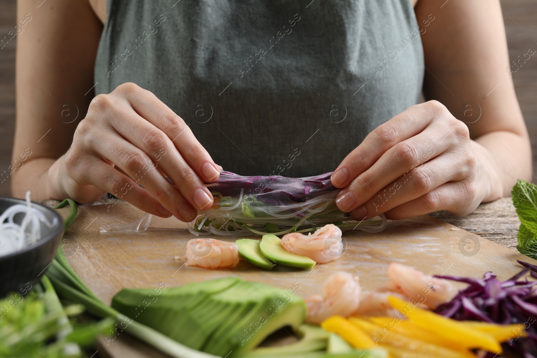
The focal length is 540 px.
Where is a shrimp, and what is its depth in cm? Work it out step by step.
Pixel: (421, 285)
Edge pixels: (386, 271), (452, 298)
Size in the image = sqrt((452 - 386)^2 + (298 - 271)^2) = 71 px
Physical size ≈ 3.9 cm
Distance = focal length * physical size / size in the image = 540 * 3.9 / 71 = 29.7 cm
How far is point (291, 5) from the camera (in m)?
0.493
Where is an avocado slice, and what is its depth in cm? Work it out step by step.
Pixel: (282, 254)
Edge pixels: (261, 242), (312, 268)
Size in the image = sqrt((312 - 261)^2 + (268 - 242)^2) = 57 px
Physical size ≈ 3.7 cm
Distance = focal length * physical size / size in the image = 540 * 3.7 / 57 = 35.1 cm
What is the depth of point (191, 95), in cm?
48.8
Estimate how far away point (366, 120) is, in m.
0.511
